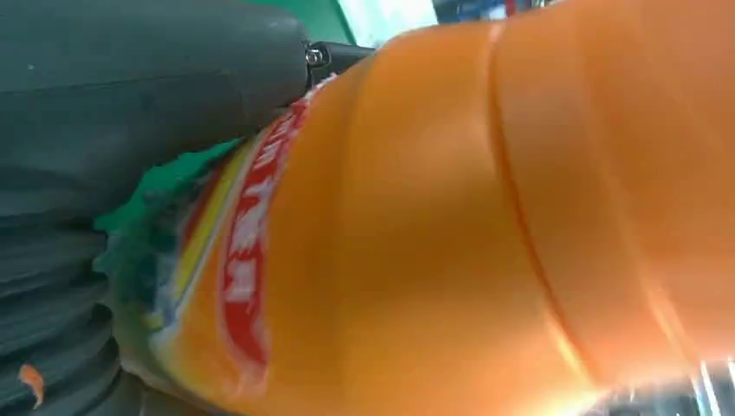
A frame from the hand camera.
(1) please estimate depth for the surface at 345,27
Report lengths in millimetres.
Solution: 736
